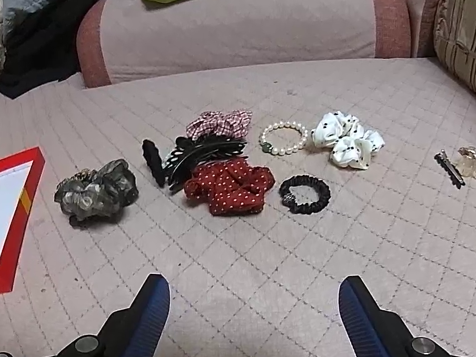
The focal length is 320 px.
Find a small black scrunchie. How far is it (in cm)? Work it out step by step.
Pixel: (306, 195)
Endpoints: (279, 194), (330, 194)
Size in the image = 330 - 279 = 51 px
Real size ≈ 5.6 cm
Depth = focal length * real size / size in the image = 320 * 5.6 / 51 = 35.1 cm
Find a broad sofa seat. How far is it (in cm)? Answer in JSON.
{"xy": [259, 253], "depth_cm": 30.4}
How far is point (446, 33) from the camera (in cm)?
54.2
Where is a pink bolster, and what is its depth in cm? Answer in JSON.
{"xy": [243, 26], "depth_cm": 62.3}
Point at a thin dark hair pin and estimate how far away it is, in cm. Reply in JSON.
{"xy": [448, 169], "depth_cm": 35.2}
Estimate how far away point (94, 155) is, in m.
0.45
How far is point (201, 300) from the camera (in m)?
0.27
